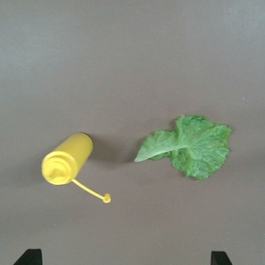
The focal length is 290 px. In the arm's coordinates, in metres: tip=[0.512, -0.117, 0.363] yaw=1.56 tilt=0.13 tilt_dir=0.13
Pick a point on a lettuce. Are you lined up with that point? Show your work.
Lettuce: pixel (190, 145)
Where the gripper would land: (135, 136)
Offset right in the image ≈ 0.095 m
Offset up in the image ≈ -0.013 m
Image right, in the arm's axes = (cos(yaw), sin(yaw)) = (cos(1.56), sin(1.56)) = (0.011, 1.000)
Image up, in the arm's axes = (-sin(yaw), cos(yaw)) = (-1.000, 0.011)
Move = offset right * image right + offset up * image up = 0.095 * (0.011, 1.000) + (-0.013) * (-1.000, 0.011) = (0.014, 0.095) m
Goal = tip + move = (0.512, -0.117) + (0.014, 0.095) = (0.526, -0.022) m
Length of the move = sqrt(0.014^2 + 0.095^2) = 0.096 m
Lined up (within 0.02 m)? 0.096 >= 0.02, so no
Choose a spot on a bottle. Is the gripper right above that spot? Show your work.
Bottle: pixel (66, 159)
Where the gripper would land: (135, 136)
Offset right in the image ≈ -0.090 m
Offset up in the image ≈ -0.002 m
Image right, in the arm's axes = (cos(yaw), sin(yaw)) = (cos(1.56), sin(1.56)) = (0.011, 1.000)
Image up, in the arm's axes = (-sin(yaw), cos(yaw)) = (-1.000, 0.011)
Move = offset right * image right + offset up * image up = -0.090 * (0.011, 1.000) + (-0.002) * (-1.000, 0.011) = (0.001, -0.090) m
Goal = tip + move = (0.512, -0.117) + (0.001, -0.090) = (0.513, -0.207) m
Length of the move = sqrt(0.001^2 + (-0.090)^2) = 0.090 m
Lined up (within 0.02 m)? 0.090 >= 0.02, so no
